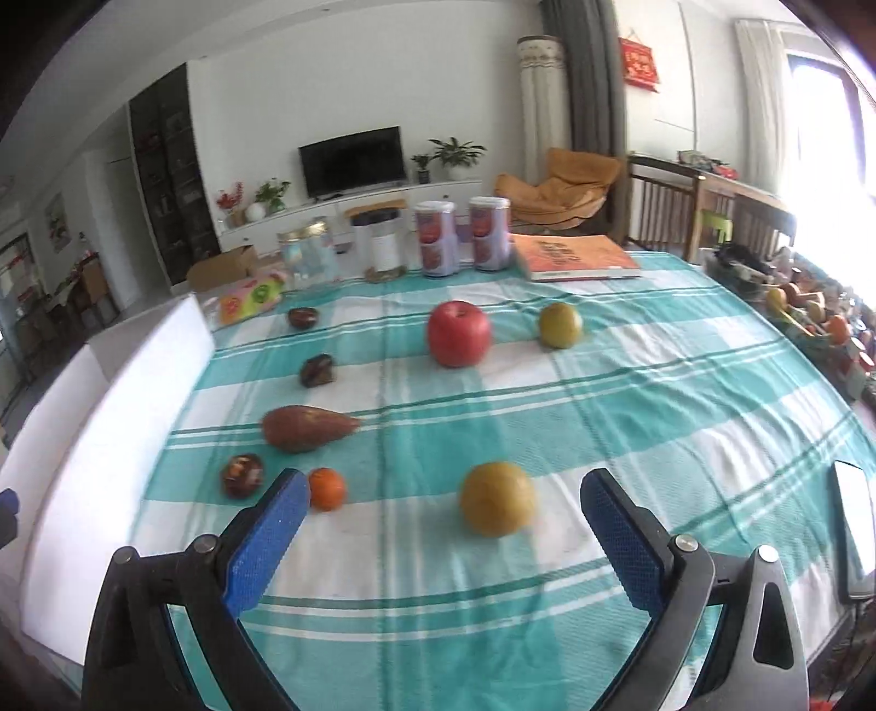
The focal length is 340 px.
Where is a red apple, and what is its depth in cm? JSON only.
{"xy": [459, 334], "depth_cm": 31.8}
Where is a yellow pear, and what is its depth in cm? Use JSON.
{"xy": [497, 506], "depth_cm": 18.3}
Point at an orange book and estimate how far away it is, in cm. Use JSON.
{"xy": [575, 256], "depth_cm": 50.4}
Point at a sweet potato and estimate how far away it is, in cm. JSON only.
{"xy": [307, 428], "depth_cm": 25.1}
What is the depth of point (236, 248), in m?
2.428
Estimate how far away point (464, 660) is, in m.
0.134
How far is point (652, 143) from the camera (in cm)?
165.0
